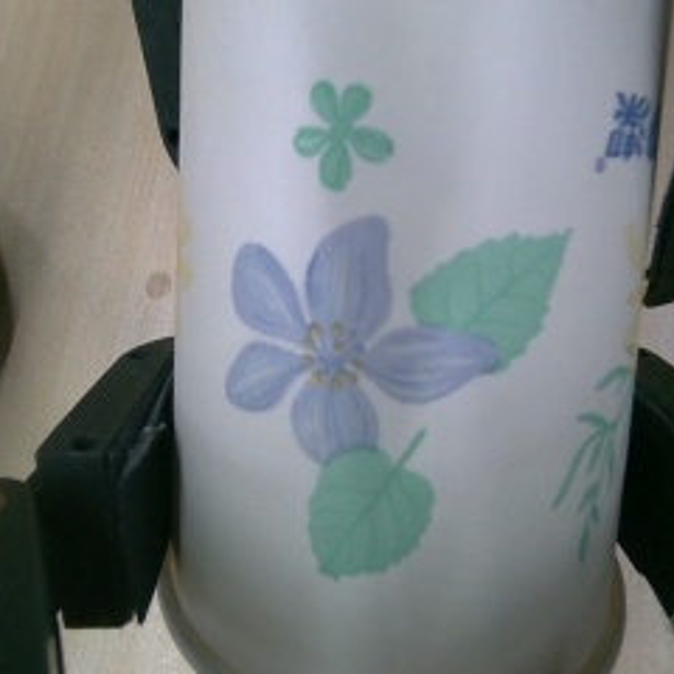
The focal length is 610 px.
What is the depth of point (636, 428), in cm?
7.1
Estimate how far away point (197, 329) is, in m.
0.061
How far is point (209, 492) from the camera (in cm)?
6.2
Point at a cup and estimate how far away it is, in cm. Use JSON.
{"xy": [419, 147], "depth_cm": 4.8}
